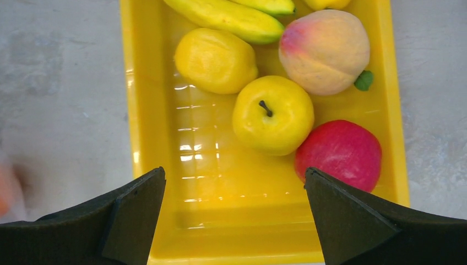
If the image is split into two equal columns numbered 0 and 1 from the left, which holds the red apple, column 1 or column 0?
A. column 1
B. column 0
A. column 1
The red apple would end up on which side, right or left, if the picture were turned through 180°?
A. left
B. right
A. left
